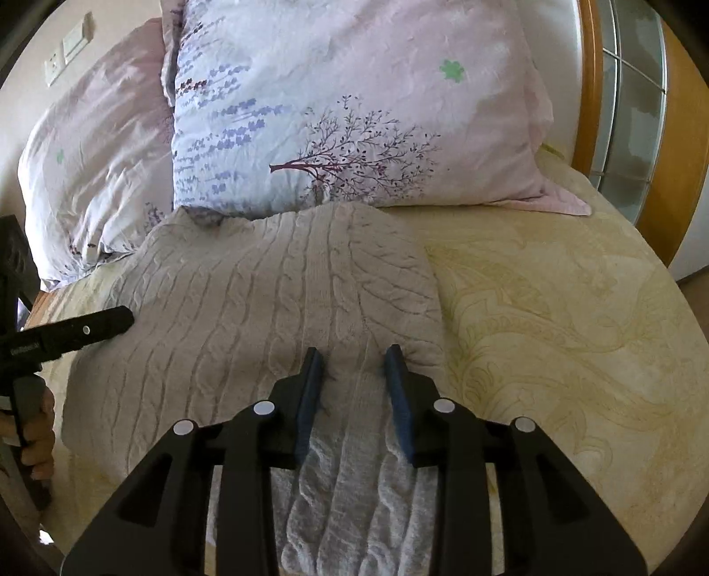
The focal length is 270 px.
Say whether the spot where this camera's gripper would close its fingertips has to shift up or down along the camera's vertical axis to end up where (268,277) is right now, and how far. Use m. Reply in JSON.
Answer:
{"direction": "up", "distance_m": 0.043}

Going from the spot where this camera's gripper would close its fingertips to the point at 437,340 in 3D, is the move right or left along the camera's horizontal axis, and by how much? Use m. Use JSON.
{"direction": "right", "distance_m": 0.039}

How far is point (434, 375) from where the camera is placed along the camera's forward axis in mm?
114

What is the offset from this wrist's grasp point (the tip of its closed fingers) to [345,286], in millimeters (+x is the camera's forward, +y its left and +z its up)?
(11, 5, 38)

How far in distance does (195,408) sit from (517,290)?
0.201 m

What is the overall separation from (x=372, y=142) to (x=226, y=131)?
0.438 ft

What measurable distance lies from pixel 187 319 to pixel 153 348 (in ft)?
0.088

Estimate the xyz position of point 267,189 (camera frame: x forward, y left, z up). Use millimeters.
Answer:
(219, 75, 86)

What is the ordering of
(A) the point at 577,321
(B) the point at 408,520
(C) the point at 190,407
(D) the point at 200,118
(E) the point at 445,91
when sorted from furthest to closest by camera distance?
(D) the point at 200,118 → (E) the point at 445,91 → (A) the point at 577,321 → (C) the point at 190,407 → (B) the point at 408,520

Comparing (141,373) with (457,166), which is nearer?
(141,373)

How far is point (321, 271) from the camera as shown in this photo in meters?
0.147

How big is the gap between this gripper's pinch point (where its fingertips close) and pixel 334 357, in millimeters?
18

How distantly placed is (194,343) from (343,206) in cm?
13.2

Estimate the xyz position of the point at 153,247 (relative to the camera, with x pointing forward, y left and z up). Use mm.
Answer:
(182, 168, 35)

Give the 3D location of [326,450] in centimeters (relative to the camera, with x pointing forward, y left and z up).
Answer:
(8.9, 1.0, -6.0)

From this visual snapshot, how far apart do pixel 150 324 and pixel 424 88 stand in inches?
9.89

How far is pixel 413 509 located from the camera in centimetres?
7.0

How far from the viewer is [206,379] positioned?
0.348 ft

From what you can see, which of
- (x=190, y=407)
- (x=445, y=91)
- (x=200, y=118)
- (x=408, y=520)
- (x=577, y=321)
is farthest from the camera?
(x=200, y=118)

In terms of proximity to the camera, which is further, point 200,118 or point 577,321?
point 200,118

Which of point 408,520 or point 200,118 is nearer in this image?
point 408,520

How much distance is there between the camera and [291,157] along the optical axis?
20.3 cm

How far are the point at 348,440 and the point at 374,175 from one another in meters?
0.188

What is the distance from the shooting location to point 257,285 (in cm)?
14.2

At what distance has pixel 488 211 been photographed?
0.229m

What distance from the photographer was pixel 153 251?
17.7cm

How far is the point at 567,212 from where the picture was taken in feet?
0.701
